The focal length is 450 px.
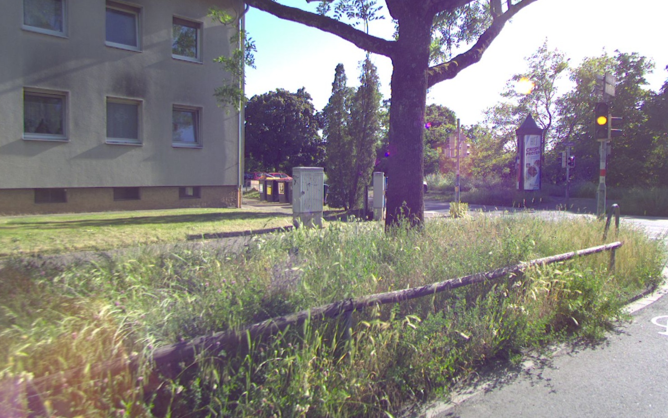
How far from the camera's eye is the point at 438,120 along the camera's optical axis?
178ft

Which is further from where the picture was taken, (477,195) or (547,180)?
(547,180)

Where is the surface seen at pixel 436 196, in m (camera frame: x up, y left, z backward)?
(0.82, -7.10, -31.31)

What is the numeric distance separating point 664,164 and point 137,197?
3554cm

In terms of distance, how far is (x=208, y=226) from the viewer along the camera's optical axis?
1038 centimetres

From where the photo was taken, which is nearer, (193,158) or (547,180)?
(193,158)

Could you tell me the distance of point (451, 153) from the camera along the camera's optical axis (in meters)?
17.3

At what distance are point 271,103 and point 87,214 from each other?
4394 centimetres

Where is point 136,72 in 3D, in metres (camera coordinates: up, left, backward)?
(3.99, 6.02, -13.70)

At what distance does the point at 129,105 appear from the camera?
13.9 meters

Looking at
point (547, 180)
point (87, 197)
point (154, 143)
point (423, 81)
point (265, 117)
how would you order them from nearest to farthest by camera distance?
1. point (423, 81)
2. point (87, 197)
3. point (154, 143)
4. point (547, 180)
5. point (265, 117)

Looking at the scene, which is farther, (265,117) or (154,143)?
(265,117)

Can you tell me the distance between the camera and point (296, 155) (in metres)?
55.0

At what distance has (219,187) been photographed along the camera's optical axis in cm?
1593

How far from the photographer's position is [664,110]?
104ft

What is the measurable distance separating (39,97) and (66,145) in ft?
11.3

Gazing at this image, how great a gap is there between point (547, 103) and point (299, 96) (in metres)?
29.0

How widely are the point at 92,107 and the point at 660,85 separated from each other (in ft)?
124

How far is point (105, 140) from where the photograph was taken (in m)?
13.3

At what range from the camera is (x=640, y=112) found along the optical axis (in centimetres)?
3287

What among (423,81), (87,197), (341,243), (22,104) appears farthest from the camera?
(87,197)

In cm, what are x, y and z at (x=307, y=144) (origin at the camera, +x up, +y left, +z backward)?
(787, 337, -5692)

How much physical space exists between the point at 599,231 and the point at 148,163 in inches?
484
